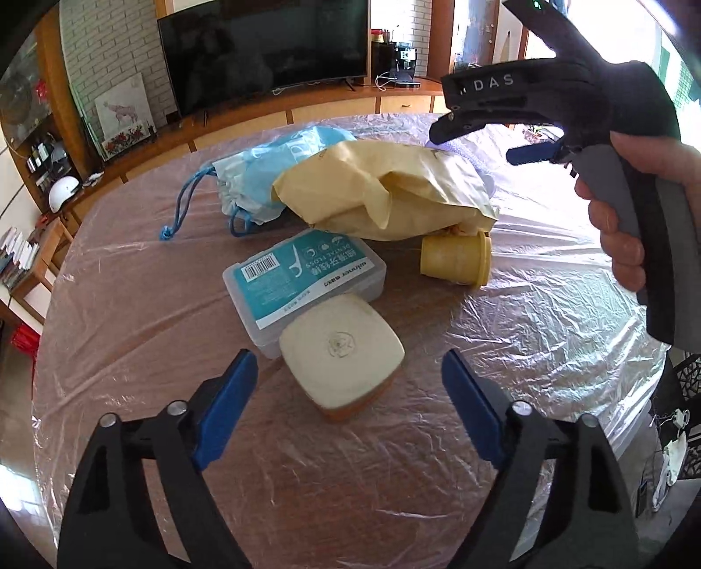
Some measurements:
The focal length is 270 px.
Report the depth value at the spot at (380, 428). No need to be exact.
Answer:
11 centimeters
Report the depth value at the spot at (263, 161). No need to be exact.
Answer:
16 centimeters
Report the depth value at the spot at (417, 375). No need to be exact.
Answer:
13 centimeters
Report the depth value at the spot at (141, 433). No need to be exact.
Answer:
6 centimeters
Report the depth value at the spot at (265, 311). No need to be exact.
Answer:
13 centimeters
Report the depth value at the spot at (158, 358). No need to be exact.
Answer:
13 centimeters
